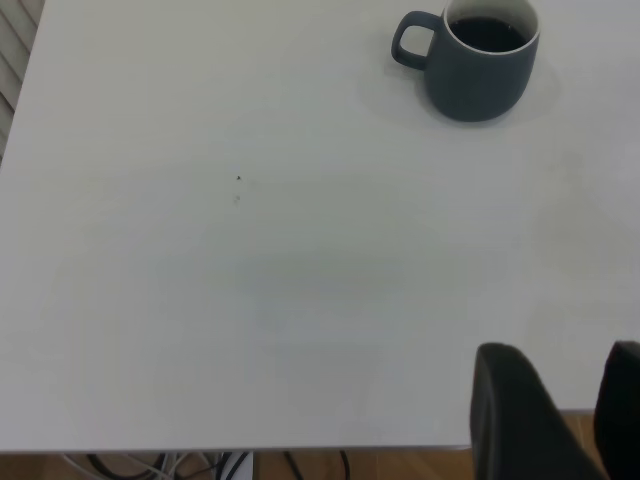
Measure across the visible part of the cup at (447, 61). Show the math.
True size ≈ 12.6 cm
Endpoints: (396, 61), (533, 61)
Size in the image = 533 - 396 = 137 px
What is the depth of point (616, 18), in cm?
62.9
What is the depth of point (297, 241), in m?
0.517
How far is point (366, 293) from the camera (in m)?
0.495
